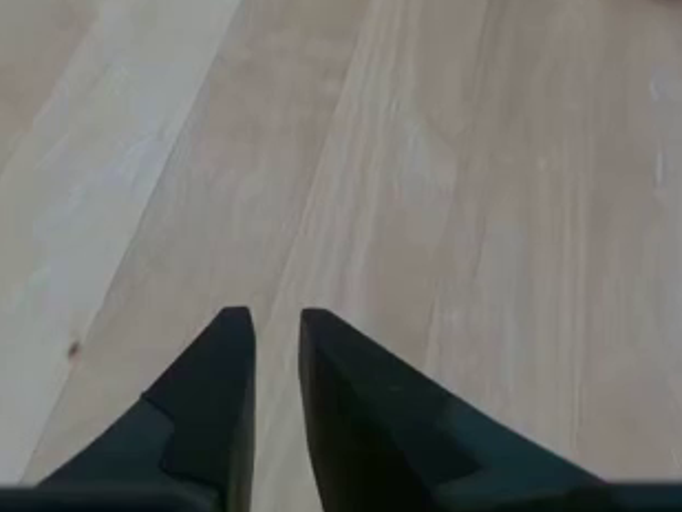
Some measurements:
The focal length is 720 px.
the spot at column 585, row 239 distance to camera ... 0.25 m
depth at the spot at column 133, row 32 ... 0.25 m
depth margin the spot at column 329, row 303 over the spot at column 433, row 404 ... 0.14 m
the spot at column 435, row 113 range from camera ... 0.26 m
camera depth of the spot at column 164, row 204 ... 0.22 m
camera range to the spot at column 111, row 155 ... 0.22 m
